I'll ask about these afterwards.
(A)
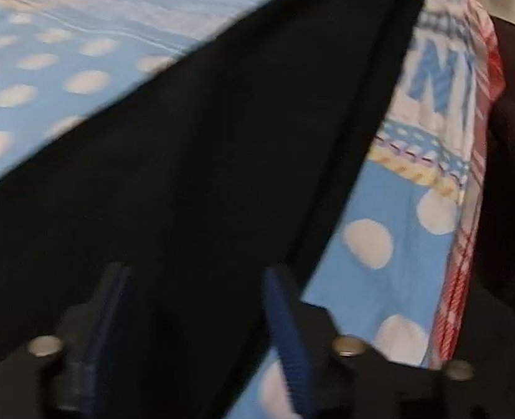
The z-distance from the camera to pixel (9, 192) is 165 millimetres.
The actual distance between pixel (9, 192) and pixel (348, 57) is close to 259 millimetres.
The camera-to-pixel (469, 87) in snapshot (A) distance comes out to 281 millimetres.
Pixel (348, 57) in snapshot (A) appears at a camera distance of 283 millimetres.
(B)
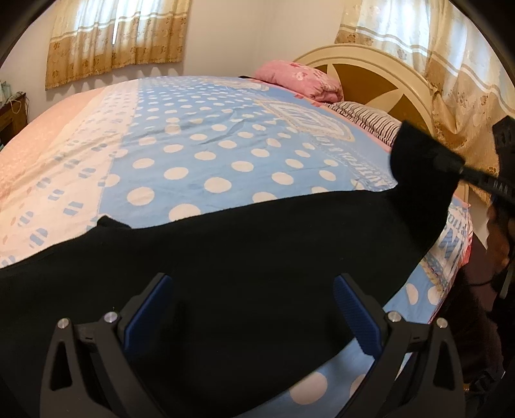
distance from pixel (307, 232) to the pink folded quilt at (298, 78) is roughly 1178 millimetres
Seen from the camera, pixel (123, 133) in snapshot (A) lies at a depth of 207 millimetres.
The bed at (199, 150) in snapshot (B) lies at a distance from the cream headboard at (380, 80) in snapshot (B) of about 1317 millimetres.
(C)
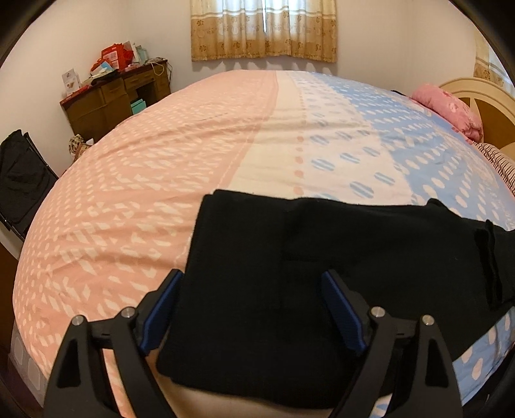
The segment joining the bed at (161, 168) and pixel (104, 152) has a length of 155 millimetres.
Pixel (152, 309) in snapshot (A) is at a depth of 148 millimetres.
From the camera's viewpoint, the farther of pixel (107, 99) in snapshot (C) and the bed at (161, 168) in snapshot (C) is pixel (107, 99) in snapshot (C).
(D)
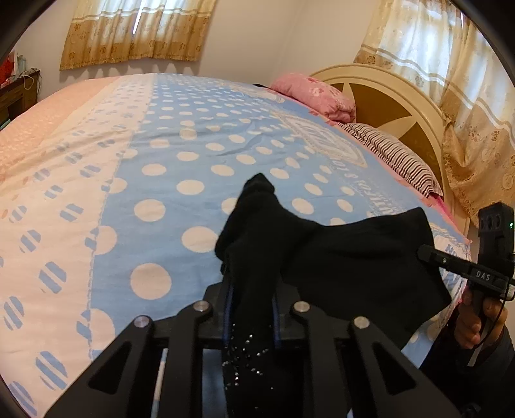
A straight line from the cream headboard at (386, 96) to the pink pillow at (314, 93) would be 530 millimetres long.
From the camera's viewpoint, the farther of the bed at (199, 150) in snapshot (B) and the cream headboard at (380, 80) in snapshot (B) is the cream headboard.
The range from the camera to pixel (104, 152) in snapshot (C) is 248 millimetres.
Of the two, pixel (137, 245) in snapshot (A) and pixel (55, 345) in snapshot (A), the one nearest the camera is pixel (55, 345) in snapshot (A).
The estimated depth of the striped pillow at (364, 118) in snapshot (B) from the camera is 759 millimetres.
